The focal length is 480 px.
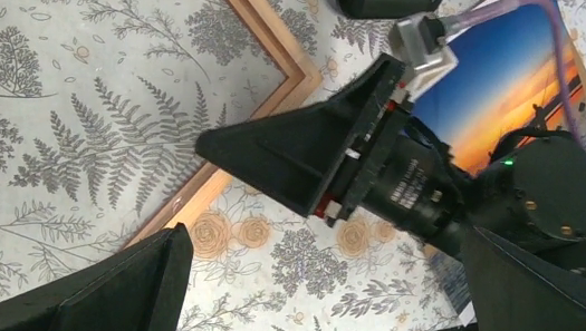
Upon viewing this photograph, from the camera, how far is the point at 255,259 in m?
0.407

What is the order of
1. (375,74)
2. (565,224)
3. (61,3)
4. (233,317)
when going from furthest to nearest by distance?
(233,317)
(61,3)
(375,74)
(565,224)

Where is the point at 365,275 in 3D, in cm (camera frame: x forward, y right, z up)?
(46.8, 7.2, -10.9)

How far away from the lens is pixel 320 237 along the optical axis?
44.2 cm

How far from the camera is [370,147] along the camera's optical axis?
0.922 feet

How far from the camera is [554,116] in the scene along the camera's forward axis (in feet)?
2.087

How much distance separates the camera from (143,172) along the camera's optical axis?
0.362 meters

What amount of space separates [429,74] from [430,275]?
0.908ft

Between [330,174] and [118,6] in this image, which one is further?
[118,6]

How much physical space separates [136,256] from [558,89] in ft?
2.229

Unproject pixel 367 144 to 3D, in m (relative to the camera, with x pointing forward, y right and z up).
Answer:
(0.283, 0.045, 0.013)

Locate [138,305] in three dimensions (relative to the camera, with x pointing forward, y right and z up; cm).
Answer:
(11.2, -3.5, -3.2)

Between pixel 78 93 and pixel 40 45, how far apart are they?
0.123 feet

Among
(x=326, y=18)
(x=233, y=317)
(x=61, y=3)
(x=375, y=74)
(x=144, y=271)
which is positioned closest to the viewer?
(x=144, y=271)

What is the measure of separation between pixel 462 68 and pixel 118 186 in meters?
0.390

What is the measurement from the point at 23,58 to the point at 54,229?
0.113 metres

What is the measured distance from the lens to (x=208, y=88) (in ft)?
1.275

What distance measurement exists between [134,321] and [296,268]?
325mm

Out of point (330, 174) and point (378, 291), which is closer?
point (330, 174)

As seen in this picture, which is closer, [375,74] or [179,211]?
[375,74]

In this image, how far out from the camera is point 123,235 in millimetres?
354

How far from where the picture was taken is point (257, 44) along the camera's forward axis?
41.1 centimetres

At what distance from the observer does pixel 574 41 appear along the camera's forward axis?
67.4 centimetres
